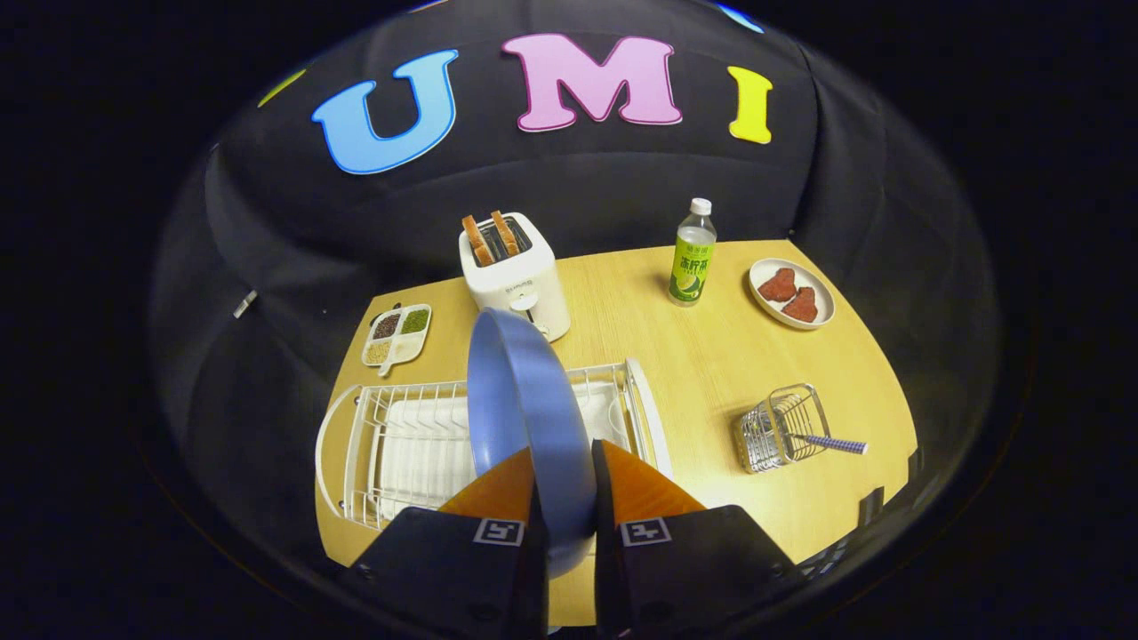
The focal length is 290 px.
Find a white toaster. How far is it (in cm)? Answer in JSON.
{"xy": [516, 276], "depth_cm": 34.1}
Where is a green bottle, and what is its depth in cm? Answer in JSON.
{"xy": [693, 253], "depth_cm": 40.0}
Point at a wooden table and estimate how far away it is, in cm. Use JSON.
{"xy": [702, 373], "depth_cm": 39.8}
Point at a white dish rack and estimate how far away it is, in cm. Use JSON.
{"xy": [391, 444], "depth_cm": 33.5}
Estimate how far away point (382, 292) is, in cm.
63.5
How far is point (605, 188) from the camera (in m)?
0.548
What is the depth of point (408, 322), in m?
0.501
